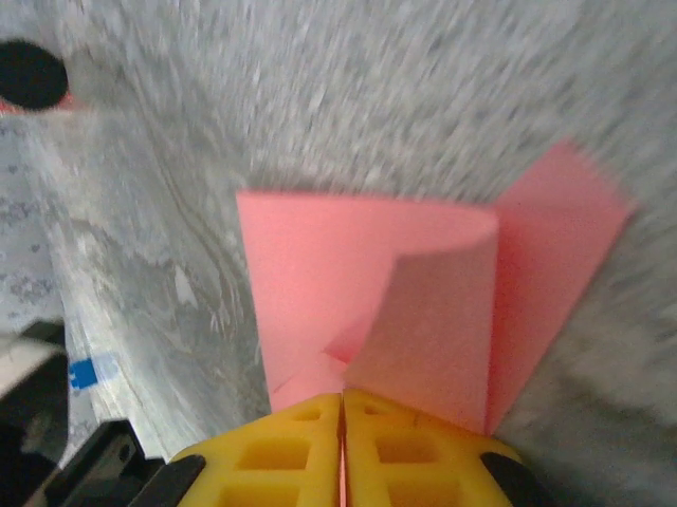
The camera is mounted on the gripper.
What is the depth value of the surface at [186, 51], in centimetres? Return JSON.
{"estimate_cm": 11.9}
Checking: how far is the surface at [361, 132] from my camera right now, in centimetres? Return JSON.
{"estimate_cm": 7.5}
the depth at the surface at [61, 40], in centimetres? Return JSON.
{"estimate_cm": 22.9}
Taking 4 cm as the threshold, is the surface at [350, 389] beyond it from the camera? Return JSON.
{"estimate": true}
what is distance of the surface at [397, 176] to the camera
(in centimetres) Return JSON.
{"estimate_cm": 7.1}
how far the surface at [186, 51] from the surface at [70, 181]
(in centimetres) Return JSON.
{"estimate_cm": 25.2}
